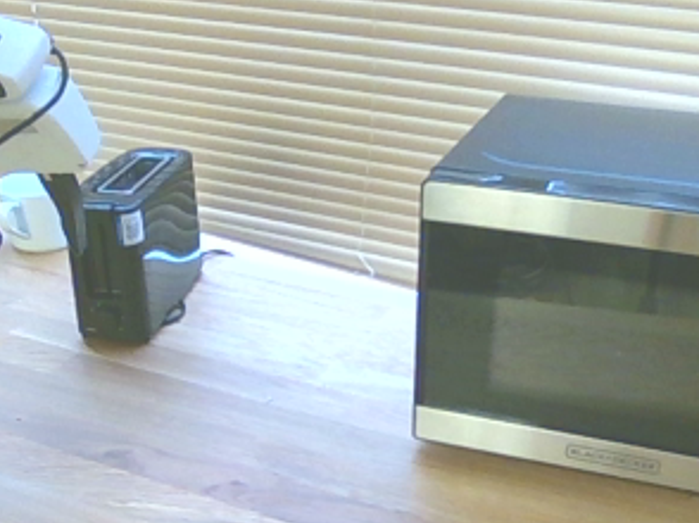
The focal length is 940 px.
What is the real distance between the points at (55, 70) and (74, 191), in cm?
11.3
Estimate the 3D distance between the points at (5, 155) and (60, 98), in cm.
7.5
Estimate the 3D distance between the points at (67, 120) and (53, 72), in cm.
3.6
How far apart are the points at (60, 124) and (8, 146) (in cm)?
6.0
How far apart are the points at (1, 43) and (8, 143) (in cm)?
7.9
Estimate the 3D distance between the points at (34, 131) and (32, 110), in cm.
2.9
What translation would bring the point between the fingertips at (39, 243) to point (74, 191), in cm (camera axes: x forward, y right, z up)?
-5.2, 4.8, 3.5
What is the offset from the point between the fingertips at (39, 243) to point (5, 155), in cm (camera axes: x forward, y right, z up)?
-10.4, 1.1, 5.3
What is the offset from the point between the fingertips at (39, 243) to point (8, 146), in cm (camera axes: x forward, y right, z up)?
-11.2, 1.6, 5.8
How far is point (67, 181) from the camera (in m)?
0.763
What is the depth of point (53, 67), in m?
0.693
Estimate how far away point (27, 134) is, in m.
0.706
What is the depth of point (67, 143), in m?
0.701
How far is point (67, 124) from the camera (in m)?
0.693
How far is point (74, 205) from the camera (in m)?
0.783
